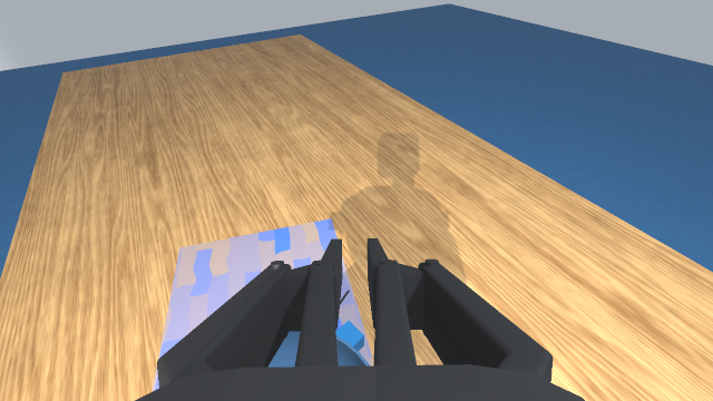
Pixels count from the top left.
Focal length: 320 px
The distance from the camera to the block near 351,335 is 0.37 meters.
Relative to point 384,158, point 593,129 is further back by 1.48 meters.
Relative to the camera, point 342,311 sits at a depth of 0.42 meters.
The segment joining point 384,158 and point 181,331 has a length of 0.48 meters.
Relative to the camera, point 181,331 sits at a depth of 0.40 meters.
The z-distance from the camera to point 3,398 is 0.35 meters.
